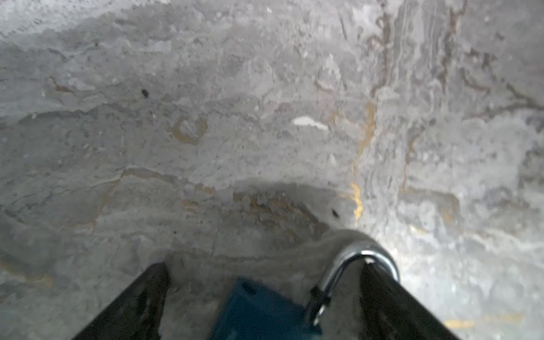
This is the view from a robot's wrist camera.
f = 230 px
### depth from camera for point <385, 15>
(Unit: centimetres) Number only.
9.6

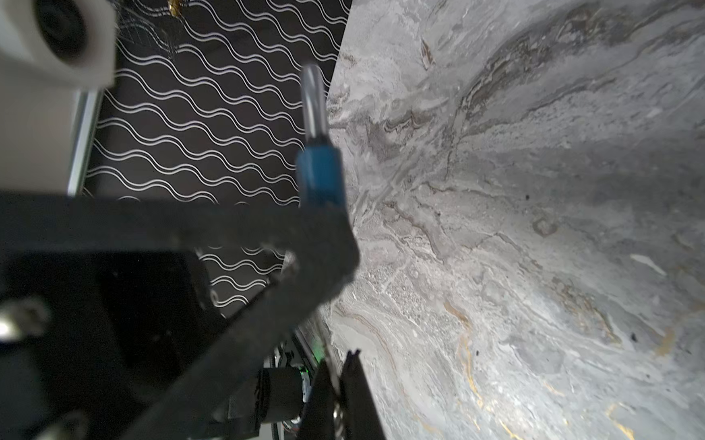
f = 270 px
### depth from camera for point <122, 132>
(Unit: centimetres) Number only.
46.0

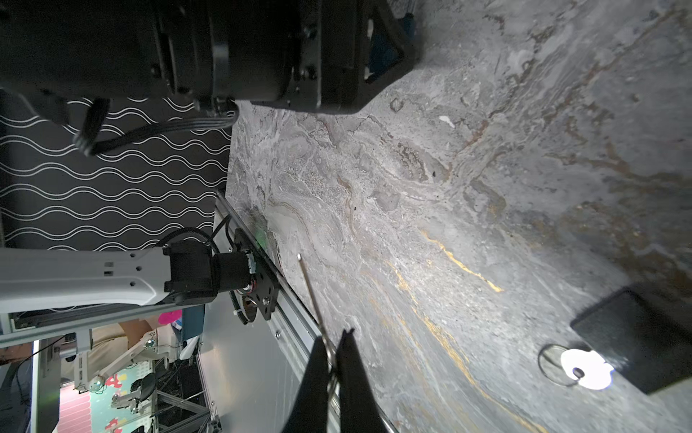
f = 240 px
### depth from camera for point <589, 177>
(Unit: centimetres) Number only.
12.2

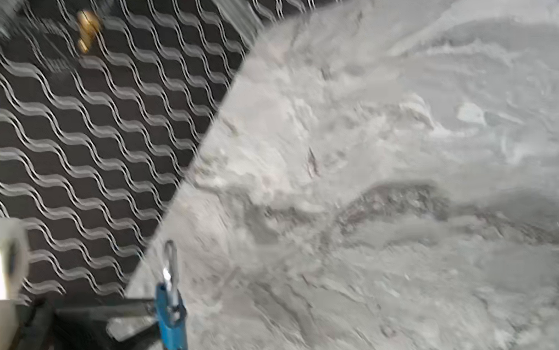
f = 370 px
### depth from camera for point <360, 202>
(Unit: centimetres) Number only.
46.2

